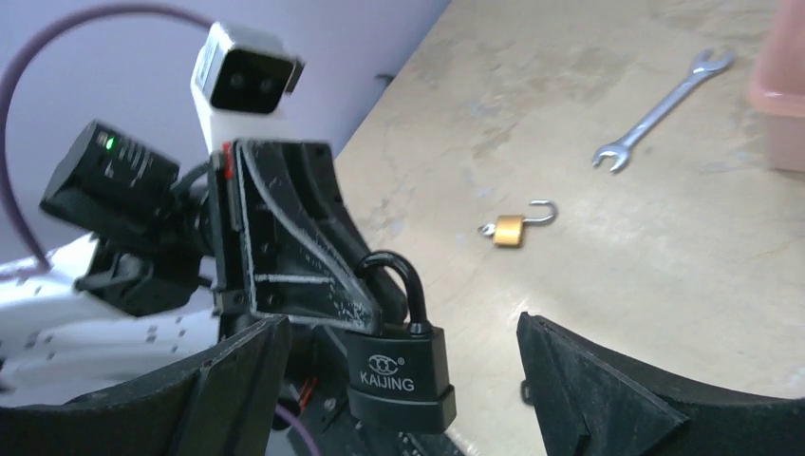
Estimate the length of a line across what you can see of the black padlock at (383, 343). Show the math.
Actual size ≈ 5.1 cm
Edges: (346, 345), (444, 340)
Apparent size = √((444 − 346)² + (345 − 340)²) = 98 px
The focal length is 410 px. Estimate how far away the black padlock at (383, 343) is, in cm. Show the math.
Distance from the camera = focal length × actual size / apparent size = 410 × 5.1 / 98 = 21.3 cm
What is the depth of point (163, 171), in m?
0.265
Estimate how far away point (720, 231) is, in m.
0.368
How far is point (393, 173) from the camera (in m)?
0.652
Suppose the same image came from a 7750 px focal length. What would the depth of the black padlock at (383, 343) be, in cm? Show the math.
Distance from the camera = focal length × actual size / apparent size = 7750 × 5.1 / 98 = 403.3 cm
